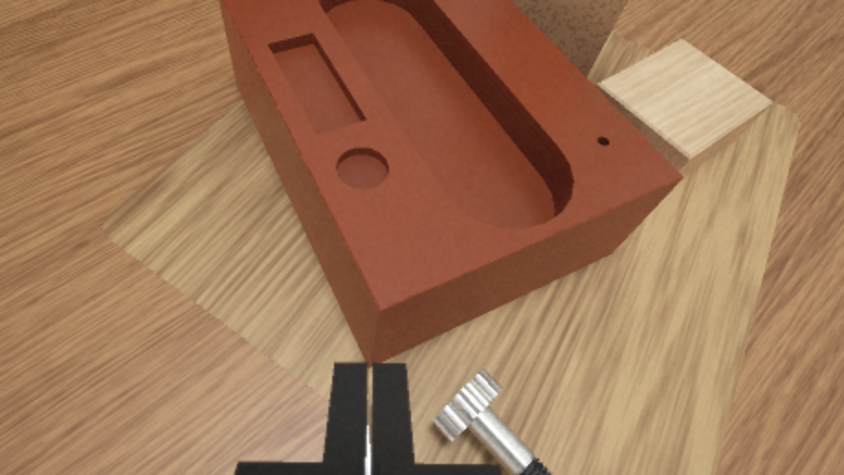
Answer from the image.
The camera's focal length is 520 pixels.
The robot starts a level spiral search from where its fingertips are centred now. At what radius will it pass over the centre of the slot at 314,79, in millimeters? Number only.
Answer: 145
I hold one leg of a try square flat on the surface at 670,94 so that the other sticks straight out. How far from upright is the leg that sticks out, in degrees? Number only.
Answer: 0
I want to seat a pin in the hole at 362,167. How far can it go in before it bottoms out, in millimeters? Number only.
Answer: 5
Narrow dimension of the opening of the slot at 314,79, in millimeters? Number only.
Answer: 22
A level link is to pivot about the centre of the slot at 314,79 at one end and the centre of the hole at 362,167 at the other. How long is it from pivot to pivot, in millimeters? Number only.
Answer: 51
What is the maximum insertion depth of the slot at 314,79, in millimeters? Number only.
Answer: 6
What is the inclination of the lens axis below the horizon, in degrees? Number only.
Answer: 59
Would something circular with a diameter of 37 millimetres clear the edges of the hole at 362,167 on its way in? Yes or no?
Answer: No.
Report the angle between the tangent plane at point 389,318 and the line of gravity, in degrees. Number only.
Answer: 0
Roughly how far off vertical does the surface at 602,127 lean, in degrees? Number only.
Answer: 90
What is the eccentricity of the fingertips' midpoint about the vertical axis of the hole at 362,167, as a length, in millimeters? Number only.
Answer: 96
